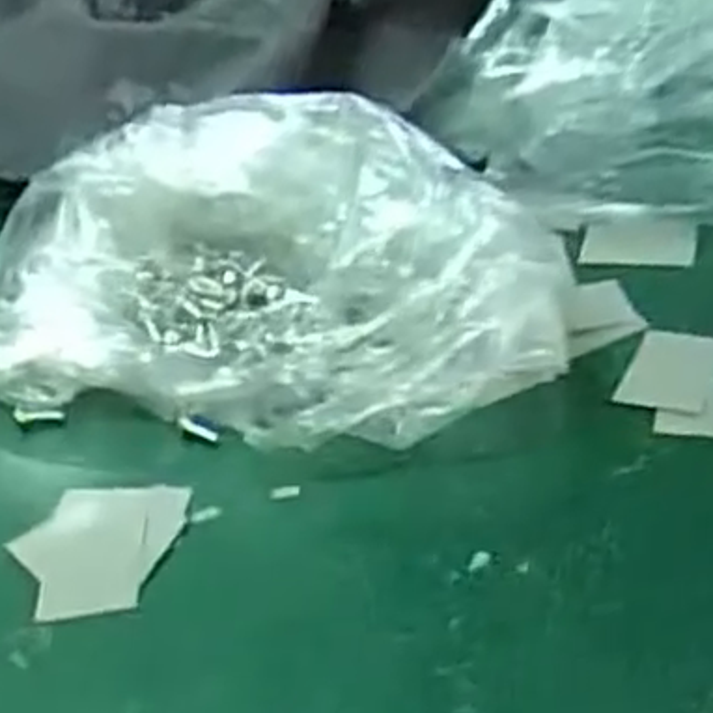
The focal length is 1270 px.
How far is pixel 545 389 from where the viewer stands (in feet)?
1.035

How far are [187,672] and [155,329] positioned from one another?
4.28 inches

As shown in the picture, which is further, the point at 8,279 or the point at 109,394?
the point at 8,279

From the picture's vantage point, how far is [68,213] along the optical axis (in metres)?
0.361

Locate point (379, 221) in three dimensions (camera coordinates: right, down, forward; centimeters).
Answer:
(0.6, -3.4, 32.6)

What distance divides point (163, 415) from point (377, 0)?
20.6 centimetres

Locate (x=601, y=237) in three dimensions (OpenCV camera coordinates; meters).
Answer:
(0.072, -0.035, 0.370)

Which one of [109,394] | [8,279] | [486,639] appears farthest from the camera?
[8,279]

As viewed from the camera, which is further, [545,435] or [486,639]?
[545,435]

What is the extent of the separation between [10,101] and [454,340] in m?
0.219

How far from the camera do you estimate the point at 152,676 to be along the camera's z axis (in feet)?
0.838

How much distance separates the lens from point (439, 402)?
0.982 feet

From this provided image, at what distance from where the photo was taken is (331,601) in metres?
0.267

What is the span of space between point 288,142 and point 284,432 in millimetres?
90

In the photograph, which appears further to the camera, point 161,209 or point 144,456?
point 161,209

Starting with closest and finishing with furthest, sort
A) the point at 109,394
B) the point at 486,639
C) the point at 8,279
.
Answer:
the point at 486,639, the point at 109,394, the point at 8,279

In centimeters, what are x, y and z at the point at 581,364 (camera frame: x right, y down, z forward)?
(5.7, 0.2, 32.0)

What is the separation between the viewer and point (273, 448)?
30.6 centimetres

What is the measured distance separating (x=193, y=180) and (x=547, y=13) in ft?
0.388

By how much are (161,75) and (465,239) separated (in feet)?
0.554

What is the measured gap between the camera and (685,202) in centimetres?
36.5

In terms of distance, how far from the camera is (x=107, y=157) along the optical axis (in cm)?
36.4

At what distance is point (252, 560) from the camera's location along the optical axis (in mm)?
282
